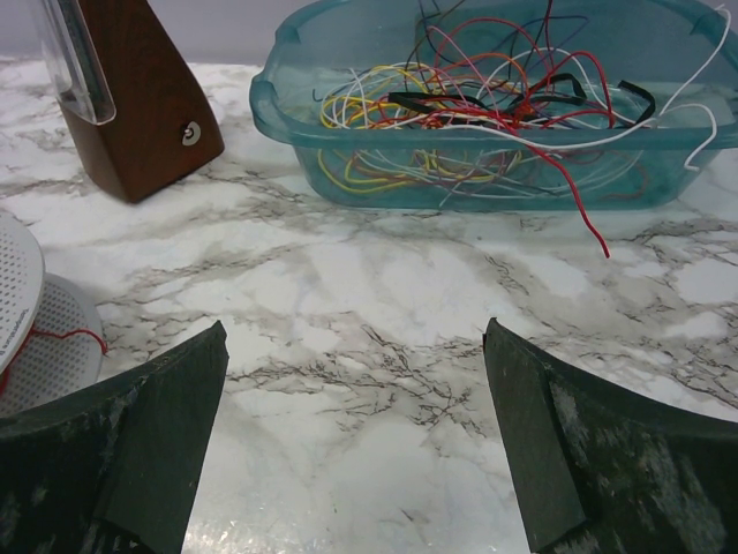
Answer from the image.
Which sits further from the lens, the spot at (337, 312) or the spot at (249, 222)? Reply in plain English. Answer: Of the two, the spot at (249, 222) and the spot at (337, 312), the farther is the spot at (249, 222).
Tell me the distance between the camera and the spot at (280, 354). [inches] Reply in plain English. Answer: Looking through the camera, the spot at (280, 354) is about 11 in away.
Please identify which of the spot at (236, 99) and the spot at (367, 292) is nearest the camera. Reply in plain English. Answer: For the spot at (236, 99) versus the spot at (367, 292), closer to the camera is the spot at (367, 292).
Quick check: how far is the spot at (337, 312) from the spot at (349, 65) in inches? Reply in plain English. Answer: Between the spot at (337, 312) and the spot at (349, 65), the distance is 12 in.
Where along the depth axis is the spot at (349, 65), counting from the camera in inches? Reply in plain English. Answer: From the lens, the spot at (349, 65) is about 18 in away.
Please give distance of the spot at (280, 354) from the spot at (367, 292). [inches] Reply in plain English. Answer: Between the spot at (280, 354) and the spot at (367, 292), the distance is 3 in.
